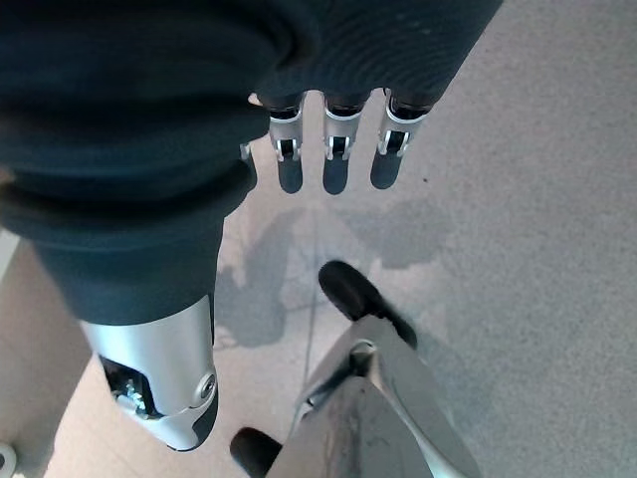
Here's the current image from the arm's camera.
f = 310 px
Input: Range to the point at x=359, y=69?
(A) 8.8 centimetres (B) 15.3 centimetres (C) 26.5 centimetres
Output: (A)
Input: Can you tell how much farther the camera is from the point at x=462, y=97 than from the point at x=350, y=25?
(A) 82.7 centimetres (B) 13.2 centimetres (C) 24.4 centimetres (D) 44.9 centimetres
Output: (D)
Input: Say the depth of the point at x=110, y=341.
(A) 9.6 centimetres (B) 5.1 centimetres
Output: (A)
